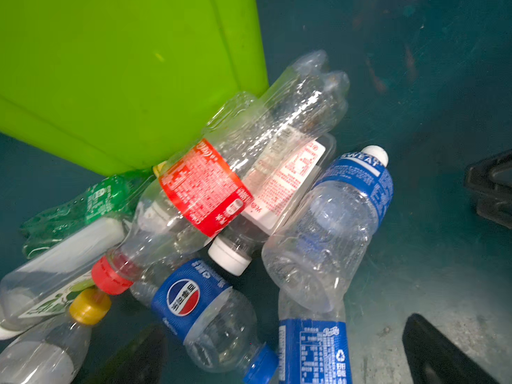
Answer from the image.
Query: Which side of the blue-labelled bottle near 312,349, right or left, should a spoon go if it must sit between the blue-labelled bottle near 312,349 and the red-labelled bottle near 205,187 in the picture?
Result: left
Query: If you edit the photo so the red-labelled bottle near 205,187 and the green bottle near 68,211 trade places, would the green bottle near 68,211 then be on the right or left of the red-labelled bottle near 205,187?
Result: right
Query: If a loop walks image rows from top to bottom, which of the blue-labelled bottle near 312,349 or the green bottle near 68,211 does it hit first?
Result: the green bottle
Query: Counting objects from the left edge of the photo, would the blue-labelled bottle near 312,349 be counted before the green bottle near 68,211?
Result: no
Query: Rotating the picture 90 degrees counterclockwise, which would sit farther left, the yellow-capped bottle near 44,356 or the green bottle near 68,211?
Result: the green bottle
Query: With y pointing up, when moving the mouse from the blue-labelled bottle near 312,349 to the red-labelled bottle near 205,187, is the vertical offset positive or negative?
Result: positive
